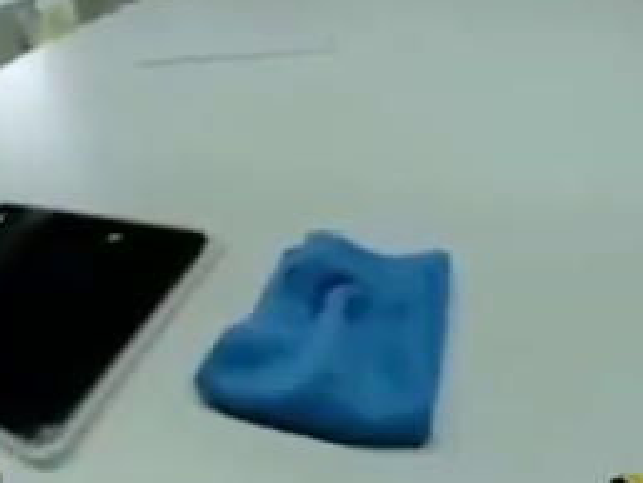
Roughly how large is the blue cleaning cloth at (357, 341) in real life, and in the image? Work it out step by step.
Real span ≈ 8.9 cm
Edge pixels: (240, 322), (440, 356)
Span in the image = √((440 − 240)² + (356 − 322)²) = 203 px
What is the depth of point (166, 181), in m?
0.38
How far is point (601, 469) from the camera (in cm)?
15.6
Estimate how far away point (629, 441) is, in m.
0.16
